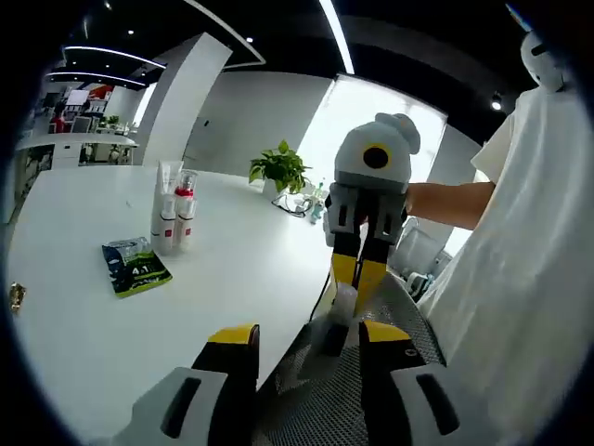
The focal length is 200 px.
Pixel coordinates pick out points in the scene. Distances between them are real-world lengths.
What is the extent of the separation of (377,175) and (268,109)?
2996 millimetres

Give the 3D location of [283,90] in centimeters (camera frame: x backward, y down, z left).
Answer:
(-237.1, -217.2, 34.3)

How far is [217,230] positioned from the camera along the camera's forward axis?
1.708ft

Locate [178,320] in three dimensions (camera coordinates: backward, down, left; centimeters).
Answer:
(-21.8, 12.3, 18.3)

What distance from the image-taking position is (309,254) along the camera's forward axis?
0.651 meters

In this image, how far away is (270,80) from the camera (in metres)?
2.376

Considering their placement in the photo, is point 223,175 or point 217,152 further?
point 217,152

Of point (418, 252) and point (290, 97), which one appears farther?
point (290, 97)

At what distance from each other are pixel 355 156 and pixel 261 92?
10.597 feet

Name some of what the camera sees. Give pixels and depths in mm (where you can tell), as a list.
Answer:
- mesh basket [319,395]
- thin sachet [327,336]: 117 mm
- counter [139,325]
- upright bottles [171,216]: 305 mm

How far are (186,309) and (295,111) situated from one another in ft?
9.343

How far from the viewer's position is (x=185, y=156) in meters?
2.874

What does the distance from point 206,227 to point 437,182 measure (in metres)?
2.642

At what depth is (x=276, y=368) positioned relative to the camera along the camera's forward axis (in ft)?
0.732

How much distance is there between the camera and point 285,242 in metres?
0.662

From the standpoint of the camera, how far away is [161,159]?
1.978 meters

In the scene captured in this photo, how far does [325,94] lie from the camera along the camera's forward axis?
2.266 metres

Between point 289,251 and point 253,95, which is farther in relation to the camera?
point 253,95
